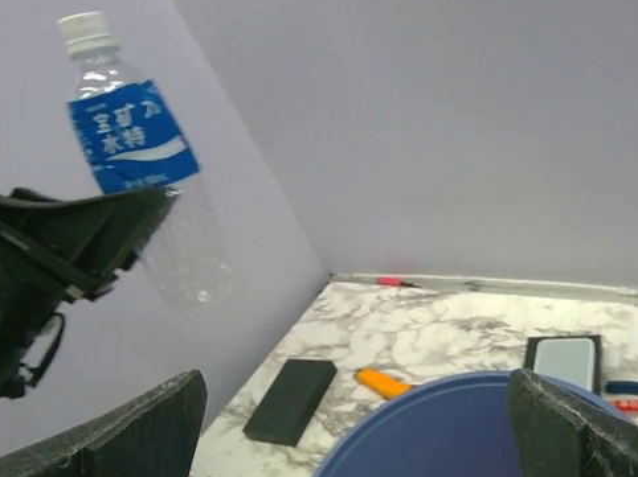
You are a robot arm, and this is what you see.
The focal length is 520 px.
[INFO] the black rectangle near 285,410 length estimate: 15.9 centimetres
